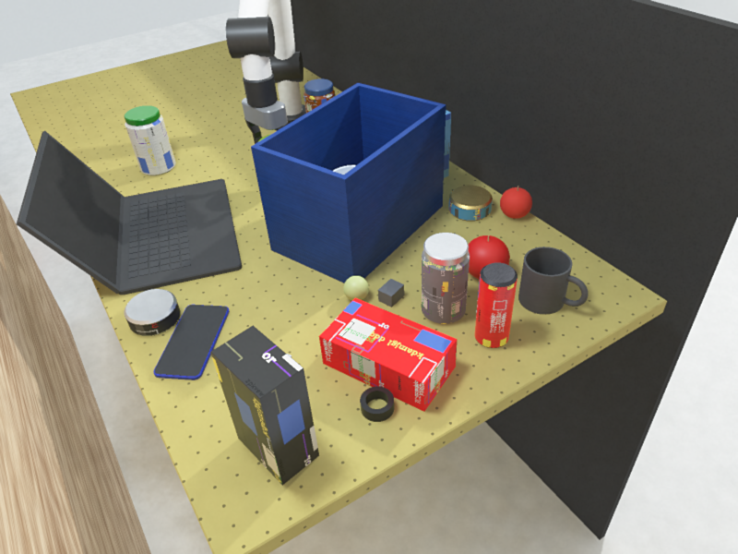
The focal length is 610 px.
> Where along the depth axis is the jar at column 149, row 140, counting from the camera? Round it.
4 feet
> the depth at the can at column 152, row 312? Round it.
3 feet
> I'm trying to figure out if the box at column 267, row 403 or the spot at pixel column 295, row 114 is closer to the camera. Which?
The box at column 267, row 403
